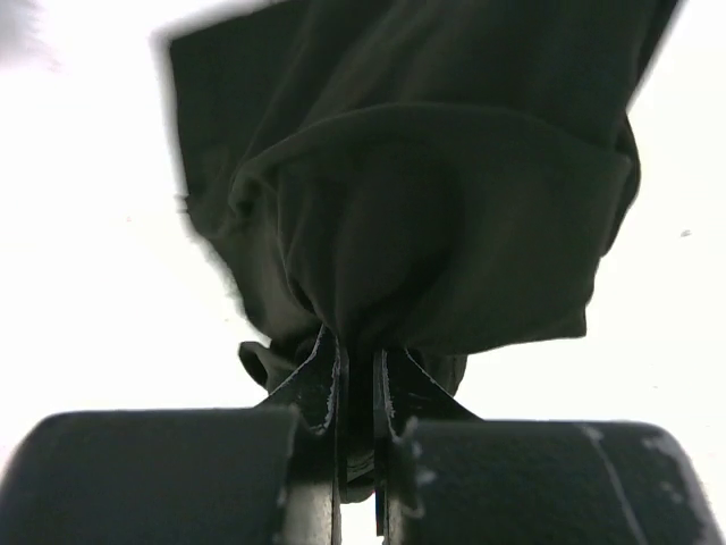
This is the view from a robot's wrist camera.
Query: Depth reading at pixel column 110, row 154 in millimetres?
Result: 235 millimetres
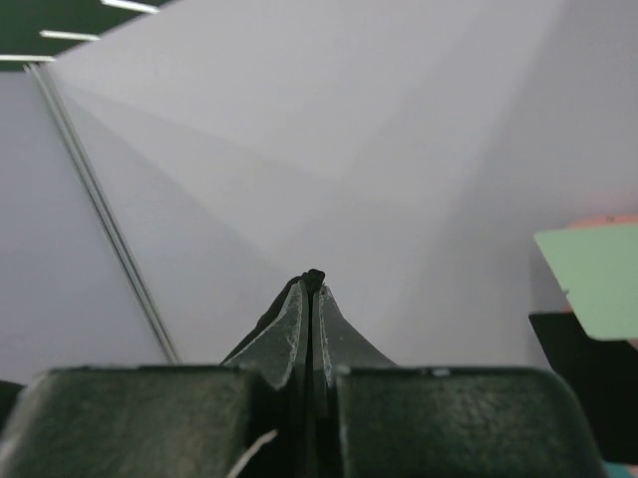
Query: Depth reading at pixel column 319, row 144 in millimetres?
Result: 782 millimetres
